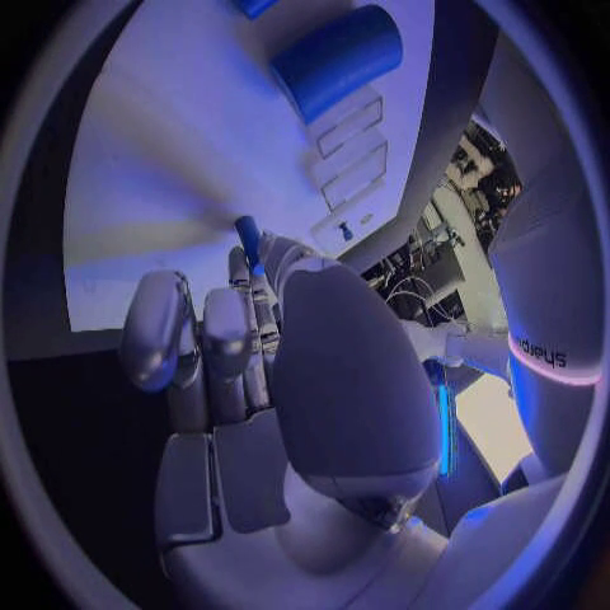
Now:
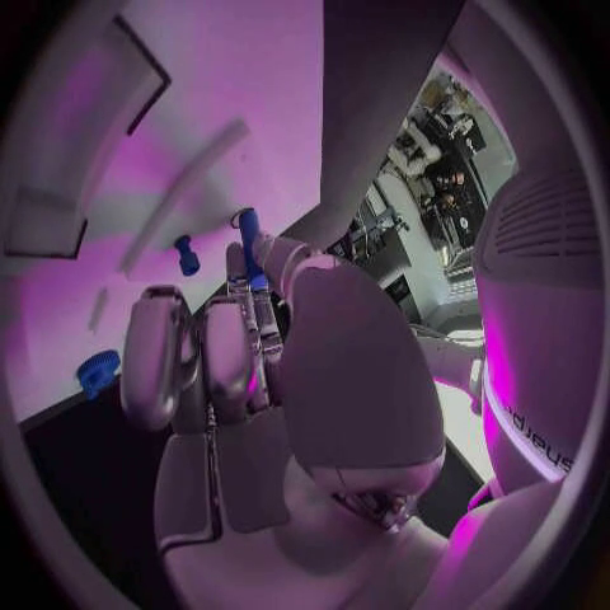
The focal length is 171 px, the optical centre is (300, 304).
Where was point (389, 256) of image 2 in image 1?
[444, 269]
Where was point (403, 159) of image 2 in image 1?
[456, 172]
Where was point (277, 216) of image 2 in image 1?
[375, 222]
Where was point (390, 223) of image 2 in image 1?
[445, 236]
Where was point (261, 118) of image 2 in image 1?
[387, 177]
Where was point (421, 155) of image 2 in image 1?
[474, 168]
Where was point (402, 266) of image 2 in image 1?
[456, 280]
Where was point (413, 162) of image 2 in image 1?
[467, 175]
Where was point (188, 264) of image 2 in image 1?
[348, 235]
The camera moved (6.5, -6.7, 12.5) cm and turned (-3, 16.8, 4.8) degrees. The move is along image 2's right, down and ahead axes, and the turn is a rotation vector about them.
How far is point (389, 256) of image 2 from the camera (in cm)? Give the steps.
Same point in image 1: (444, 269)
Lens distortion: too large to triangulate
Depth by eye ≈ 140.4 cm
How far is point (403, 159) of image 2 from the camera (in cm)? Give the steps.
Same point in image 1: (456, 172)
Lens distortion: too large to triangulate
Depth by eye ≈ 171.0 cm
